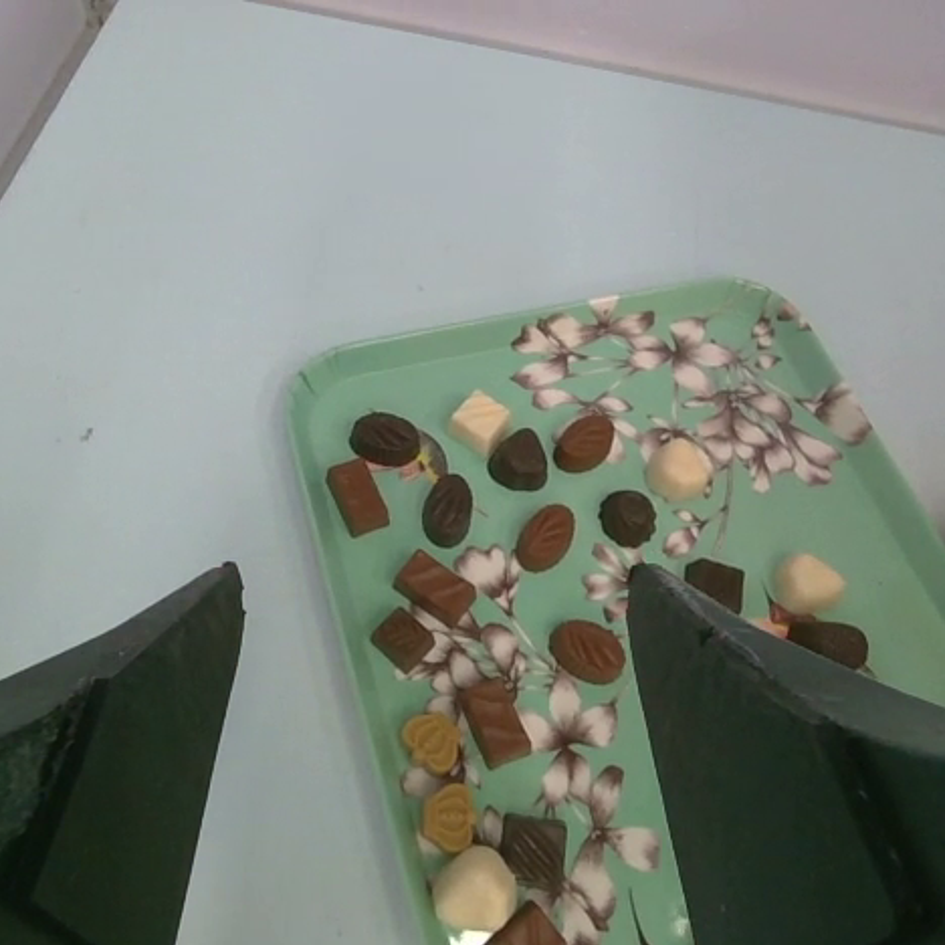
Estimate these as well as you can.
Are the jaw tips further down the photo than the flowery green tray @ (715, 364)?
Yes.

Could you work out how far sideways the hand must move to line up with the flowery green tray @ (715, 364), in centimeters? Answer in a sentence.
Measured sideways from the fingers, the position of the flowery green tray @ (715, 364) is 16.1 cm to the right.

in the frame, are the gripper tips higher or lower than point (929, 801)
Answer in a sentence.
In the frame, the gripper tips appear higher than point (929, 801).

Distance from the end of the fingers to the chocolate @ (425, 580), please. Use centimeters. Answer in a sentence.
The distance separating the chocolate @ (425, 580) from the fingertips is 21.7 cm.

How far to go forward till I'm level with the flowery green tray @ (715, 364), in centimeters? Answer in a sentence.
Measured along the approach axis, the fingertips are short of the flowery green tray @ (715, 364) by 26.5 cm.

